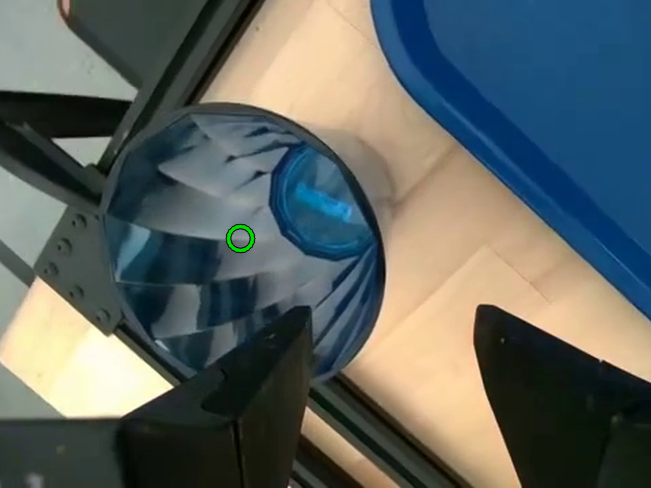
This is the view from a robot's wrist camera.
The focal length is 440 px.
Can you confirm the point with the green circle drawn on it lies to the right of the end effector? nope
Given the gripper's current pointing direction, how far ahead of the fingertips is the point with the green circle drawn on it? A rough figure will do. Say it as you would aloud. ninety-nine millimetres
